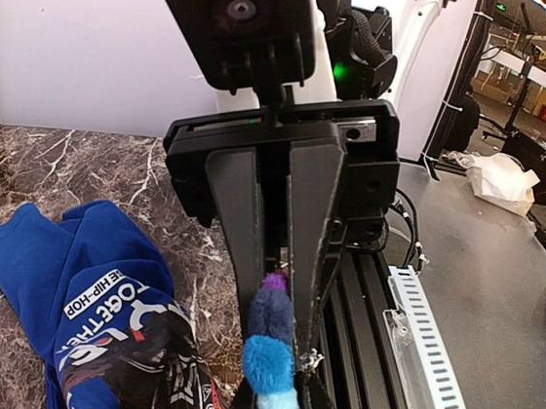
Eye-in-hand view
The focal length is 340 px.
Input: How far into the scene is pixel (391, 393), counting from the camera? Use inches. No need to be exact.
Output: 11
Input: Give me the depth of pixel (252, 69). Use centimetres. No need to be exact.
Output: 10
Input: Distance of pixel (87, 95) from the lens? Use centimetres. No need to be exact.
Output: 58
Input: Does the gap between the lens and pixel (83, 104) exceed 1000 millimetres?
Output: nope
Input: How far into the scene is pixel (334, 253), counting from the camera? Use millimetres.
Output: 142
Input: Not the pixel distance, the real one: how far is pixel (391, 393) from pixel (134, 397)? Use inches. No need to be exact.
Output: 9
